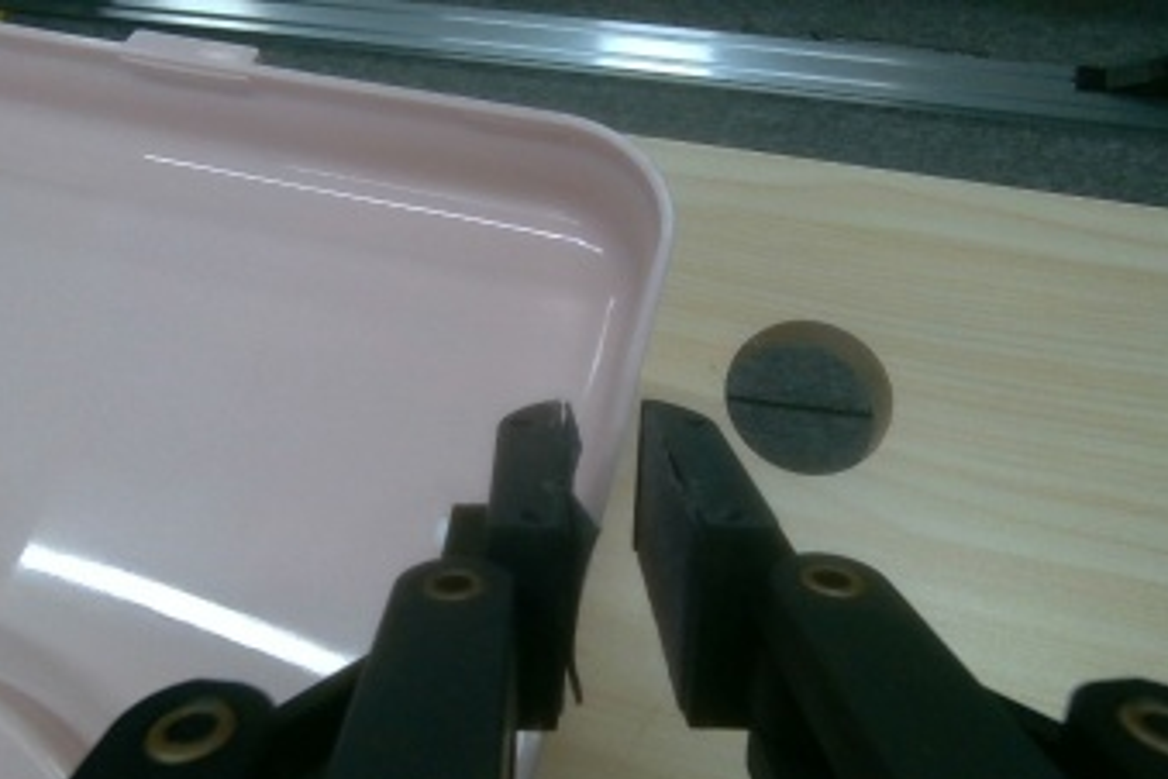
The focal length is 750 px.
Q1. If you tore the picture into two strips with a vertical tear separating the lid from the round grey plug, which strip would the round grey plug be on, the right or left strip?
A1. right

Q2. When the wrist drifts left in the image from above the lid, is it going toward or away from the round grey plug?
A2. away from

